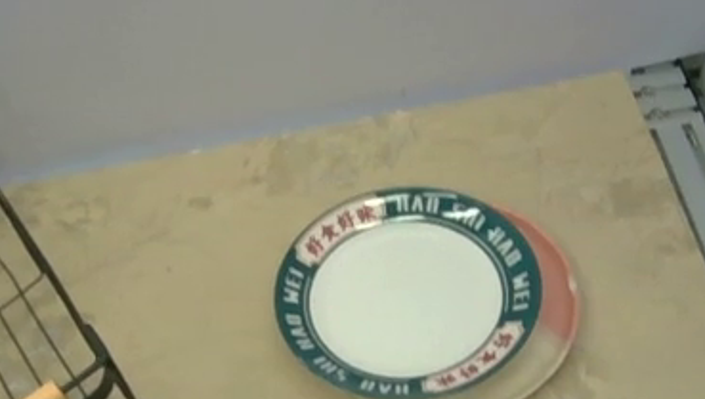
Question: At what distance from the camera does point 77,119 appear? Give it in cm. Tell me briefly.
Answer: The depth of point 77,119 is 80.0 cm.

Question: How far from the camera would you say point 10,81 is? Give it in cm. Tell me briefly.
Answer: From where the picture was taken, point 10,81 is about 75.7 cm away.

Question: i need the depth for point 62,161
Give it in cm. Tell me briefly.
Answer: In camera coordinates, point 62,161 has a depth of 83.3 cm.

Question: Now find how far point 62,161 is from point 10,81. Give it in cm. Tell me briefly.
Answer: The real-world distance between point 10,81 and point 62,161 is approximately 10.6 cm.

